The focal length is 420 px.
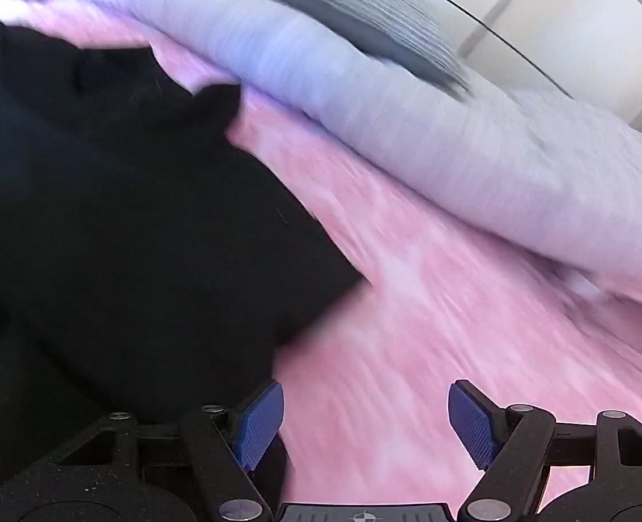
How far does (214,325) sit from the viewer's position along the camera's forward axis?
22.9cm

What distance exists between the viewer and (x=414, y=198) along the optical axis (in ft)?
1.569

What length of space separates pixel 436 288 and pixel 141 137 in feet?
0.964

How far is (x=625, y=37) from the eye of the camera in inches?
43.68

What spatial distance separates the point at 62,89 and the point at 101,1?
261mm

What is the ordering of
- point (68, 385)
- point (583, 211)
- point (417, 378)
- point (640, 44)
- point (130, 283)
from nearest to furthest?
point (68, 385) → point (130, 283) → point (417, 378) → point (583, 211) → point (640, 44)

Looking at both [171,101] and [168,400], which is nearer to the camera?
[168,400]

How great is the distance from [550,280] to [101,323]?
52.6 centimetres

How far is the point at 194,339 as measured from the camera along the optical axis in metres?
0.217

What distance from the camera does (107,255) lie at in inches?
8.79

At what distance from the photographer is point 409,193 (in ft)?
1.580

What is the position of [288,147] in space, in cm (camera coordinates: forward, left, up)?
(42.4, 3.5, 11.7)

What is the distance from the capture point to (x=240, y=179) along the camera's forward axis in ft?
1.087

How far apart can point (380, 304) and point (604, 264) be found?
0.296 m

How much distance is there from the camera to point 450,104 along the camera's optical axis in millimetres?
440

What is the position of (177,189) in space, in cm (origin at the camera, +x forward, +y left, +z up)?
(29.2, 10.5, 5.3)

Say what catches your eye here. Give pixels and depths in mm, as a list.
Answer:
- pale pillows [478,149]: 421 mm
- grey cushion [343,7]: 471 mm
- jacket [81,233]: 224 mm

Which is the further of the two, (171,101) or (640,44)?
(640,44)
